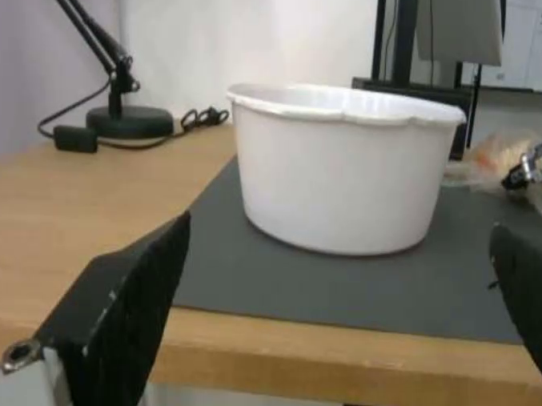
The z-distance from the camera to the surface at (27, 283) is 303 mm.
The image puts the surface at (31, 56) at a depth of 871 mm.
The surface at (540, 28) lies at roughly 2472 mm from the camera.
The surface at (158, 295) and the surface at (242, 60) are 780 mm apart.
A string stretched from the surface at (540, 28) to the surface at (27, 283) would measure 3078 mm.
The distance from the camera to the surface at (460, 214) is 446 mm.
